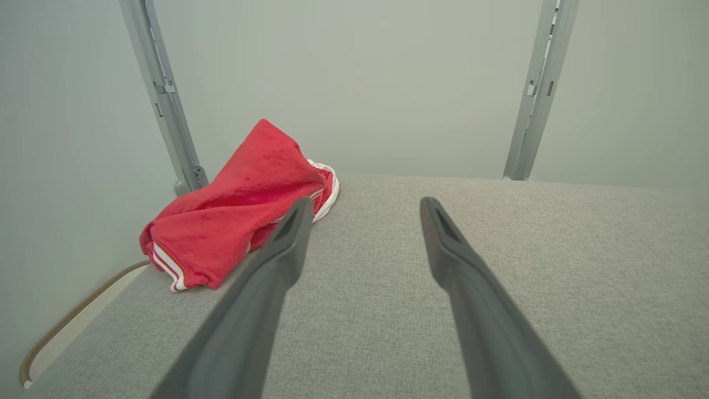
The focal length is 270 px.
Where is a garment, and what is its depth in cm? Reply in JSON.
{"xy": [238, 221], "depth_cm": 30.0}
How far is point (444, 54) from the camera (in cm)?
65.7
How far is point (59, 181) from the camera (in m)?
0.472
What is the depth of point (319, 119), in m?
0.779
